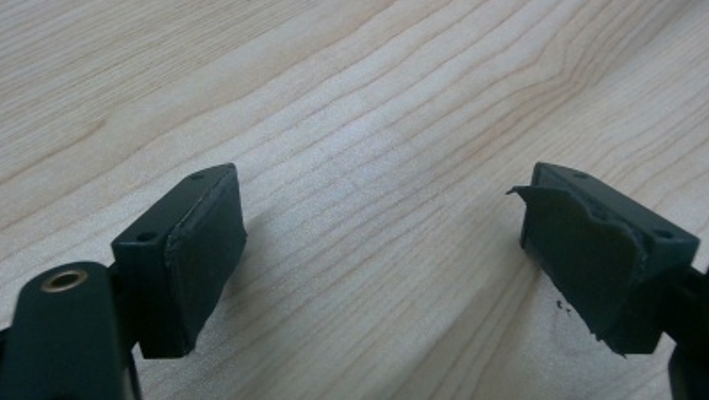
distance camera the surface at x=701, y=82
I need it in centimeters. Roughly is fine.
The camera is 13 cm from the surface at x=701, y=82.
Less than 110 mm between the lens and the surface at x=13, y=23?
no
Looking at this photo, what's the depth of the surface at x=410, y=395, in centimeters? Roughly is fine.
Looks like 9 cm.
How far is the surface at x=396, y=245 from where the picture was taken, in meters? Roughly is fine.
Maybe 0.11 m.
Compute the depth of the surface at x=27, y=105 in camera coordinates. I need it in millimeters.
Close to 129 mm.
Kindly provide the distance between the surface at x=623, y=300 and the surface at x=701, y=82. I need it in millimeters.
~113 mm
